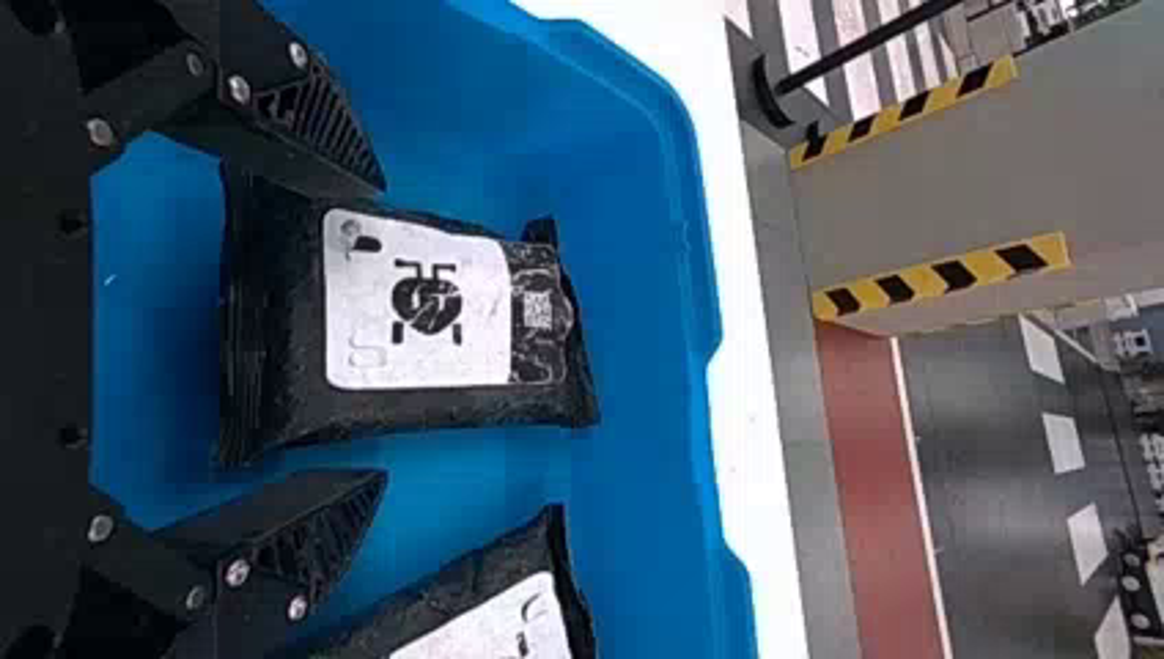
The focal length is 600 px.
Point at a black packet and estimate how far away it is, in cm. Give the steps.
Position in the image: (443, 314)
Edge pixels: (223, 315), (577, 322)
Span in pixels = sqrt((577 - 223)^2 + (322 - 315)^2) = 354 px
True span ≈ 12.7 cm
Distance from the camera = focal length * true span / span in pixels = 600 * 12.7 / 354 = 21.5 cm
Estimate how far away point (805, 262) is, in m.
2.317
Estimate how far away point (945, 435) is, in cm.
333.3
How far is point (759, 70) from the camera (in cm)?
243.4
